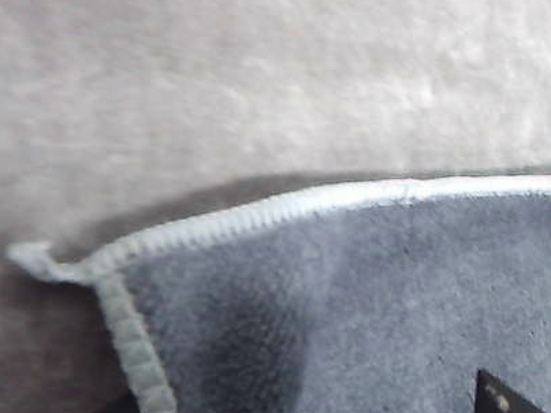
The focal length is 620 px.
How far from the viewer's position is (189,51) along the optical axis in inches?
5.82

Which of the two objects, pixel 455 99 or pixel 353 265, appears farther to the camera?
pixel 455 99

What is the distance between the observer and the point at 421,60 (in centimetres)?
20.1

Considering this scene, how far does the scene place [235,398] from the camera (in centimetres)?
13.3

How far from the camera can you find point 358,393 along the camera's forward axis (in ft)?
0.524

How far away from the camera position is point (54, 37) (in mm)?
129

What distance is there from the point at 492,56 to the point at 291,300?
0.442 ft

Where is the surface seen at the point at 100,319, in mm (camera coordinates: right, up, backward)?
(-34, -22, -124)

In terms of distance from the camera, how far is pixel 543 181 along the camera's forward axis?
0.232 meters

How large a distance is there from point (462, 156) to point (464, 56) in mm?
37

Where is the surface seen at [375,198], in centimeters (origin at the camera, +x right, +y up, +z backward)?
(2.8, 0.2, -17.3)

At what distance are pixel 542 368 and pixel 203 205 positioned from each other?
144 mm

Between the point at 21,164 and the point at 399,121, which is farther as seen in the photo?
the point at 399,121

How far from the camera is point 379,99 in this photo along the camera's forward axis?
7.29 inches

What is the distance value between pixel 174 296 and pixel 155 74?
50 mm

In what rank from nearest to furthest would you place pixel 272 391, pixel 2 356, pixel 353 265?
1. pixel 2 356
2. pixel 272 391
3. pixel 353 265

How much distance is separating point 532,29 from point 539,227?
0.268 ft

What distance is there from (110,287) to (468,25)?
162 mm

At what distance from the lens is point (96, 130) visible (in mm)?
131

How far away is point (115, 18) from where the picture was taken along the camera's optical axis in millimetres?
138

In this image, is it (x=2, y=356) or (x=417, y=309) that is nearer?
(x=2, y=356)

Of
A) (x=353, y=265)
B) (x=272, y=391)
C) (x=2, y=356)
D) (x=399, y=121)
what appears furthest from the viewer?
(x=399, y=121)

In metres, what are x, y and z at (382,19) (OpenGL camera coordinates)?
(0.033, 0.057, -0.192)
